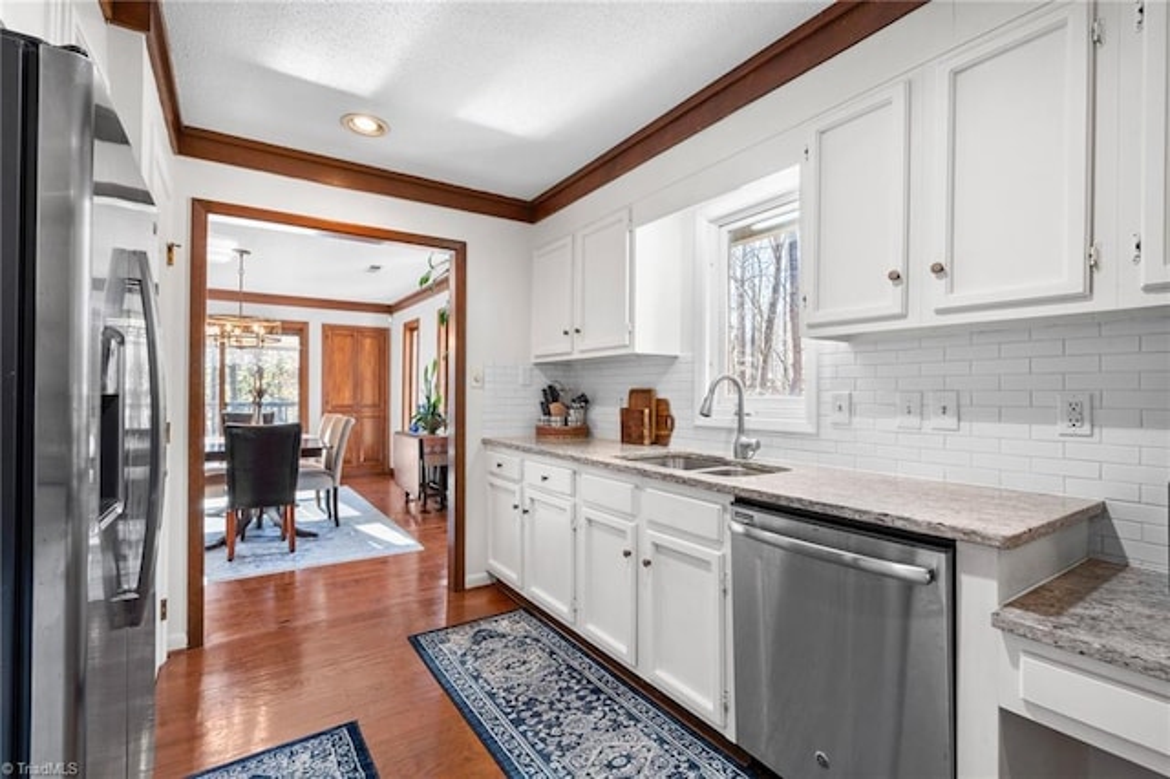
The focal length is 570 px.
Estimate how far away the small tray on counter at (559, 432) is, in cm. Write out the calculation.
Edge pixels: (534, 431), (590, 433)
Actual size ≈ 31.9 cm
Size in pixels = √((590 - 534)² + (433 - 431)²) = 56 px
Depth = focal length × actual size / size in pixels = 570 × 31.9 / 56 = 324.7 cm
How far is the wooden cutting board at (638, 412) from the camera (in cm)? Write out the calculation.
Edge pixels: (638, 387), (636, 445)
Actual size ≈ 30.2 cm
Size in pixels = √((638 - 636)² + (445 - 387)²) = 58 px
Depth = focal length × actual size / size in pixels = 570 × 30.2 / 58 = 296.8 cm
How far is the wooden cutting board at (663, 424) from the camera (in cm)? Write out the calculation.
Edge pixels: (665, 397), (665, 446)
Actual size ≈ 25.2 cm
Size in pixels = 446 - 397 = 49 px
Depth = focal length × actual size / size in pixels = 570 × 25.2 / 49 = 293.1 cm
